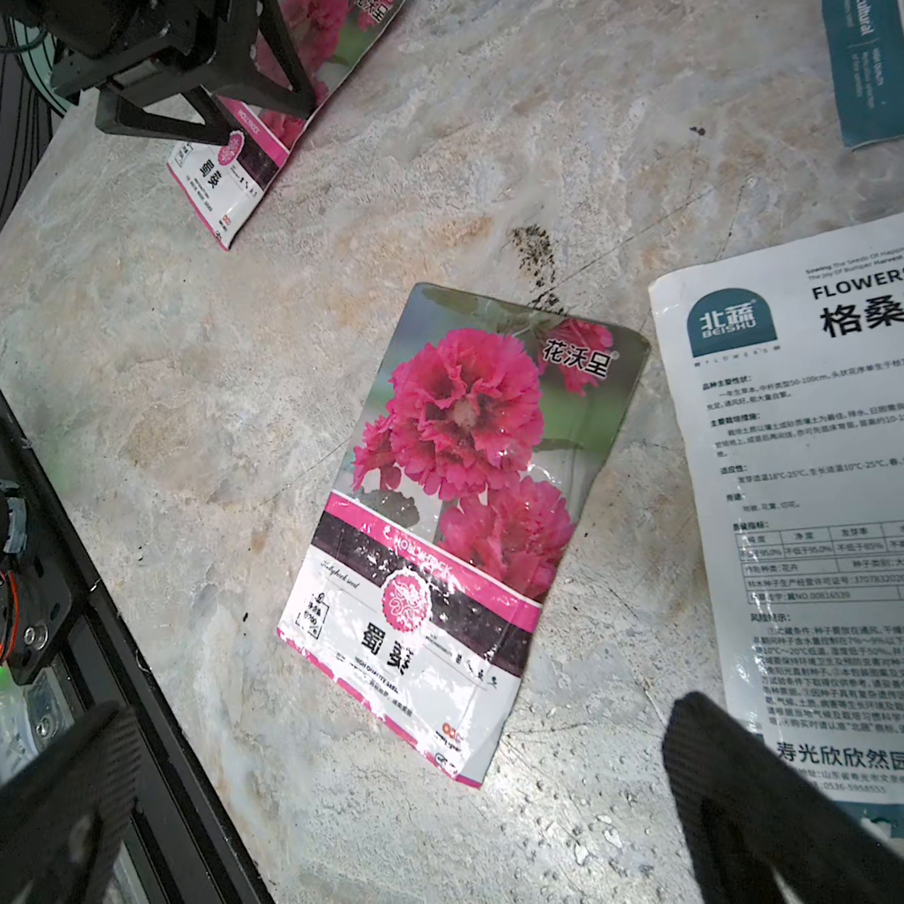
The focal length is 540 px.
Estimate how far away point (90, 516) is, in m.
0.351
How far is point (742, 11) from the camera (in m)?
0.219
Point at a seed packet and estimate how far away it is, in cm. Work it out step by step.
Pixel: (499, 398)
Edge pixels: (376, 715), (532, 309)
Apparent size = √((532 − 376)² + (715 − 309)²) = 435 px
True size ≈ 17.4 cm
Distance from the camera = focal length × true size / apparent size = 540 × 17.4 / 435 = 21.6 cm
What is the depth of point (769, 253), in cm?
19.5
